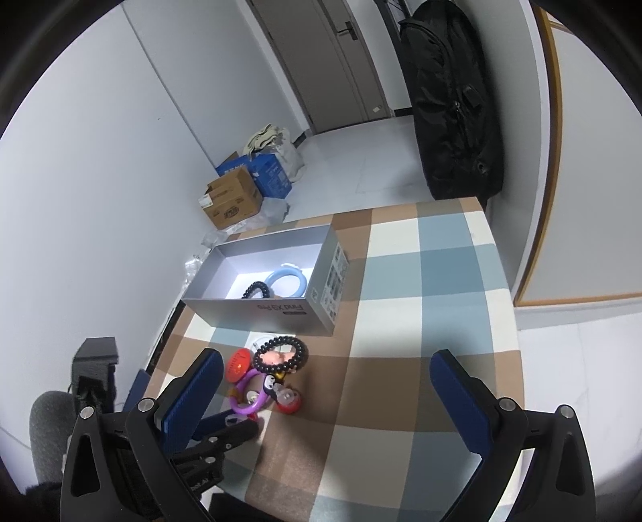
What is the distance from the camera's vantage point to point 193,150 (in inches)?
42.96

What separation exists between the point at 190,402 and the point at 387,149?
1.727 m

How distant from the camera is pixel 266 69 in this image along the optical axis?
5.388 ft

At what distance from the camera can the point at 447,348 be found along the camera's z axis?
0.184m

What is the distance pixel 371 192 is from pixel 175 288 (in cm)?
107.7

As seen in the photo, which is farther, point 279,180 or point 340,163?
point 340,163

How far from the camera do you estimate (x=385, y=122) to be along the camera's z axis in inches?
75.08

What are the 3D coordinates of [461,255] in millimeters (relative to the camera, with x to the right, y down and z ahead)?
(143, -25, 237)

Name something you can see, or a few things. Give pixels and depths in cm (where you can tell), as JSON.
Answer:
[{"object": "black bracelet", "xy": [254, 288]}, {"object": "blue bangle", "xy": [287, 281]}, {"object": "black suitcase", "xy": [454, 100], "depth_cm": 28.4}, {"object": "box", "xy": [273, 308], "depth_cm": 21.8}]

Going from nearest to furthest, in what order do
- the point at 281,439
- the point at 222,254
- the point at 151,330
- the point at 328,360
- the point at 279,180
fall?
the point at 281,439, the point at 328,360, the point at 222,254, the point at 151,330, the point at 279,180

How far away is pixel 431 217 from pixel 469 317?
15.3 centimetres

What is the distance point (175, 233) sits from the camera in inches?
40.67

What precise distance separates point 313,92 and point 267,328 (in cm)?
252.3

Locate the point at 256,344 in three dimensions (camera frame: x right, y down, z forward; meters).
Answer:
(-0.079, 0.072, 0.259)

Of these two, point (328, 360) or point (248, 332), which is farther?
point (248, 332)

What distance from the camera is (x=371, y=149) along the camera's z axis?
1.550 metres

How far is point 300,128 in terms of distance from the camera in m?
2.227

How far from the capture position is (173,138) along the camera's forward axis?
0.956 m
